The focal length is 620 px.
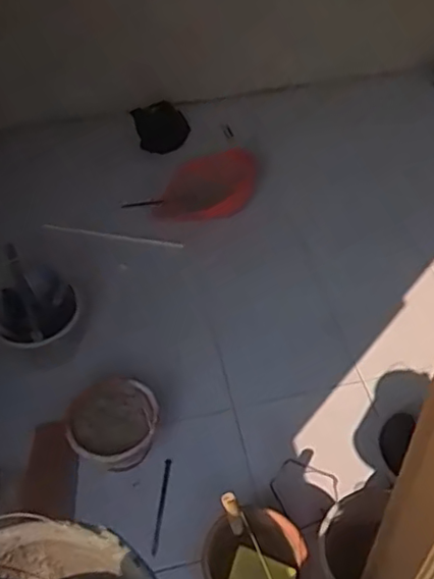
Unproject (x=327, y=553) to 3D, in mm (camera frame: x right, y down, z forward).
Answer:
(235, 559, 1336)

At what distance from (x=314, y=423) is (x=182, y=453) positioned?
1.217ft

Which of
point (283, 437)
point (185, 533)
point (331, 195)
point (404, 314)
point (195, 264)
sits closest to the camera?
point (185, 533)

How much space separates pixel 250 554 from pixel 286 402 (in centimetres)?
50.8

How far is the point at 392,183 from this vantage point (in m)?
2.44

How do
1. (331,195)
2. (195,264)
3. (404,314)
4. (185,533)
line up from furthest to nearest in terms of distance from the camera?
(331,195) > (195,264) > (404,314) > (185,533)

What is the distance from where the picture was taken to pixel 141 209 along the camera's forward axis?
2.25 metres

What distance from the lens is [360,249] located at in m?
2.35

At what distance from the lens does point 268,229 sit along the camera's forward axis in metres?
2.26

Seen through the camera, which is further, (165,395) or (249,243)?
(249,243)

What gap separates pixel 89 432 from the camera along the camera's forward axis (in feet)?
5.21

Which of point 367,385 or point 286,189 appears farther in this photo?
point 286,189

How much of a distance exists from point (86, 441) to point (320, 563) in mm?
630

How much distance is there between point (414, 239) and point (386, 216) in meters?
0.14

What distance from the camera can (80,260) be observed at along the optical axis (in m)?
2.19

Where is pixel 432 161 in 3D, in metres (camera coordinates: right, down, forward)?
(0.843, -0.500, 2.407)

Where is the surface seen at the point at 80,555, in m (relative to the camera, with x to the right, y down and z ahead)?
(-0.145, 0.284, 0.682)

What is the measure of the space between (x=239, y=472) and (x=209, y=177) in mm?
1070

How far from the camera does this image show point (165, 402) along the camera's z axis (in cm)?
184.0

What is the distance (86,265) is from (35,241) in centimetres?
19.5

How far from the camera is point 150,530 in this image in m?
1.53

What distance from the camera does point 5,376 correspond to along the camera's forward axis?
181.2 centimetres

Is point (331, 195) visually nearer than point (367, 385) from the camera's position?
No
